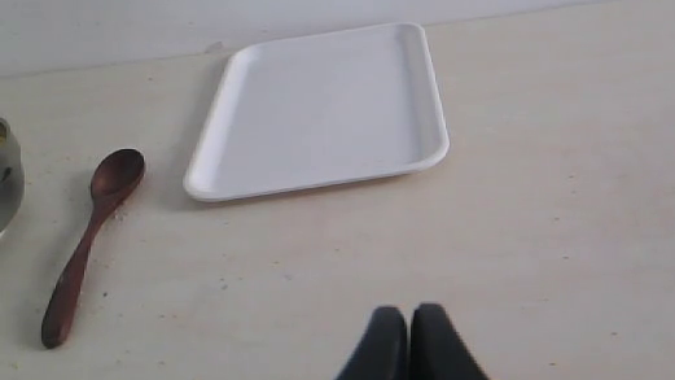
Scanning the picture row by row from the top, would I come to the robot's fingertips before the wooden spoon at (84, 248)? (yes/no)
No.

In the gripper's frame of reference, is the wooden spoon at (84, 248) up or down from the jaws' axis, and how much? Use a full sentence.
The up/down offset of the wooden spoon at (84, 248) from the tool axis, in the tool frame, is 0.116 m down.

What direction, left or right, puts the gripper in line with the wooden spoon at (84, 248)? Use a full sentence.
Relative to the end effector, the wooden spoon at (84, 248) falls on the left.

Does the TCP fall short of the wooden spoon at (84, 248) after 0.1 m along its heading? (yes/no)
yes

